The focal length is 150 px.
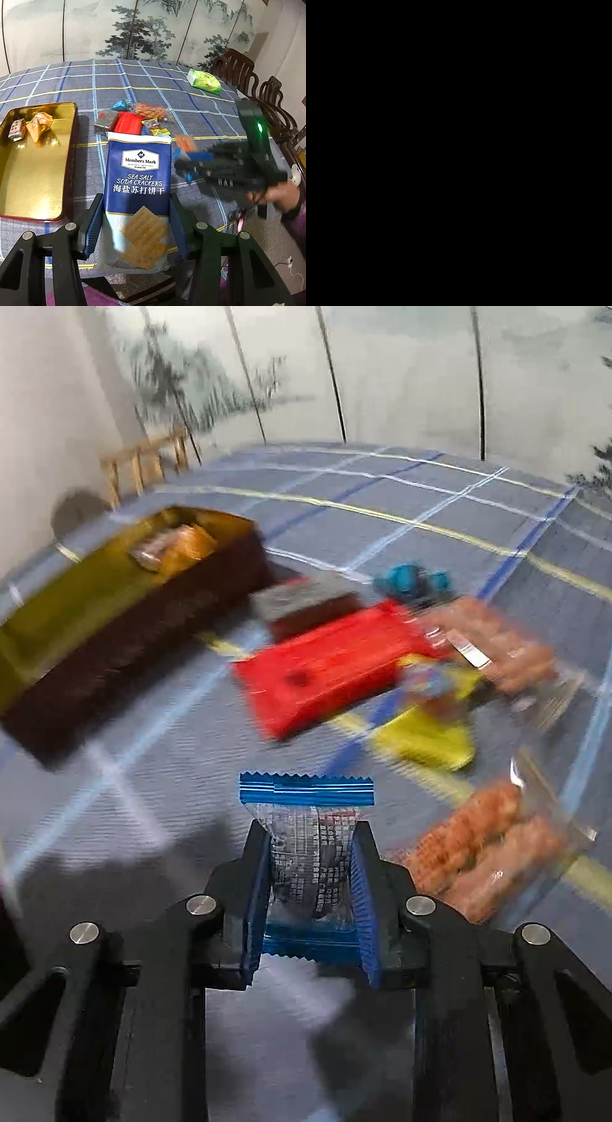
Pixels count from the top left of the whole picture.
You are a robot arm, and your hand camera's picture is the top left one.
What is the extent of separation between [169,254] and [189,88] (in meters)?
0.566

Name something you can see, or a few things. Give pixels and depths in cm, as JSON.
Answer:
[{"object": "gold tin", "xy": [68, 163], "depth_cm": 19.8}, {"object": "soda cracker pack", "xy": [139, 188], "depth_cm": 10.7}]

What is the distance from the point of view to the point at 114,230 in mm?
92

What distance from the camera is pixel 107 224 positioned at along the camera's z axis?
9.3cm

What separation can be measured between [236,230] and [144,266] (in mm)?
260

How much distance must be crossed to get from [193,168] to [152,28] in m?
1.192

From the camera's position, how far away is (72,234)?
2.46 inches

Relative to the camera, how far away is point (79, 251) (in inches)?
2.20

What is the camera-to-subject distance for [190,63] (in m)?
1.295

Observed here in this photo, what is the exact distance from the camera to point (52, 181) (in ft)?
0.711

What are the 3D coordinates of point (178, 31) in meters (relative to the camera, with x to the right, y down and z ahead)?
(0.245, -1.028, 0.969)

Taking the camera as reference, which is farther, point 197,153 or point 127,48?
point 127,48

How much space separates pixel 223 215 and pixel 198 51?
148.7cm

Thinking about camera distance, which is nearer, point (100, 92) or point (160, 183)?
point (160, 183)

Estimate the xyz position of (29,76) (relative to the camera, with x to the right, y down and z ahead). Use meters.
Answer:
(-0.481, -0.320, 0.399)

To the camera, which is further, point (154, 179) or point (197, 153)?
point (197, 153)

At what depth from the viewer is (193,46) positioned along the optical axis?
1.144m

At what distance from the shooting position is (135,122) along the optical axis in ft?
1.096
